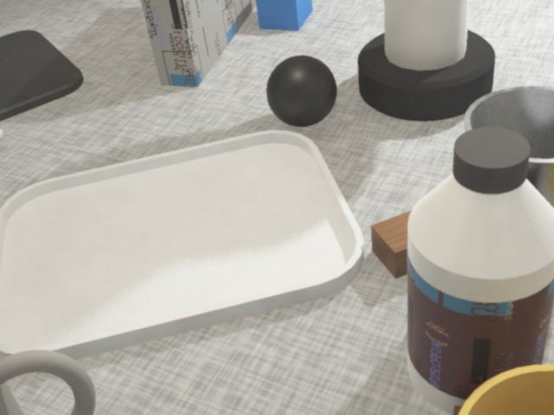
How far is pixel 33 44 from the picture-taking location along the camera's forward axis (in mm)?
751

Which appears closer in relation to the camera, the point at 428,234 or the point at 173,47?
the point at 428,234

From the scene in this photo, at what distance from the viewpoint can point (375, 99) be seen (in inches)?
22.83

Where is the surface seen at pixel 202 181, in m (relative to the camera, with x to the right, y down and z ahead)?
(-0.055, -0.019, 0.536)

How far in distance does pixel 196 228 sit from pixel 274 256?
0.064 meters

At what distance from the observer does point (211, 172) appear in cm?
54.4

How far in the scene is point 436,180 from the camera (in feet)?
1.676

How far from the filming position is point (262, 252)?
0.467 m

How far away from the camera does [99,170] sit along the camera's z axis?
0.546 meters

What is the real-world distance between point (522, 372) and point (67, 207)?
359mm

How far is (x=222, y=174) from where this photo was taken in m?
0.541

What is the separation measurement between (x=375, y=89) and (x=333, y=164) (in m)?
0.079

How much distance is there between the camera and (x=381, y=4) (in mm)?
753

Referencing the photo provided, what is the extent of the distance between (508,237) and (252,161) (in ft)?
0.926

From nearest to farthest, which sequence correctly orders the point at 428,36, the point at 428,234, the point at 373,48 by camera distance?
the point at 428,234 < the point at 428,36 < the point at 373,48

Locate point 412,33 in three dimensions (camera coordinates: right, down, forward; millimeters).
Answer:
(103, -133, 548)
